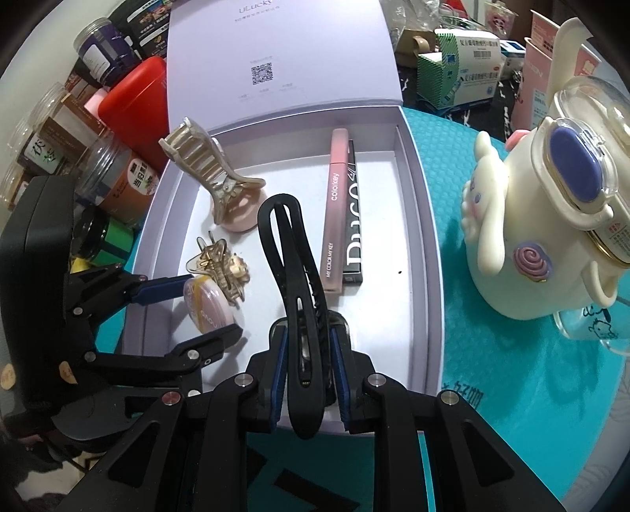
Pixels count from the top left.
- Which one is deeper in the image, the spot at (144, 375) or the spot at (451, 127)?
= spot at (451, 127)
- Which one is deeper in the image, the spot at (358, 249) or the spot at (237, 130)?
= spot at (237, 130)
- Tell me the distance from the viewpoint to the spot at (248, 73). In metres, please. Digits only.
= 0.156
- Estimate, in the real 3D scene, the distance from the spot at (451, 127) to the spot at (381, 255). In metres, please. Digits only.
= 0.166
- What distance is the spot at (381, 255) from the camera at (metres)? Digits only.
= 0.176
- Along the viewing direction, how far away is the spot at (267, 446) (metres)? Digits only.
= 0.153
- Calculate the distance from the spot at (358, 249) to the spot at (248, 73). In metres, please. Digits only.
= 0.180
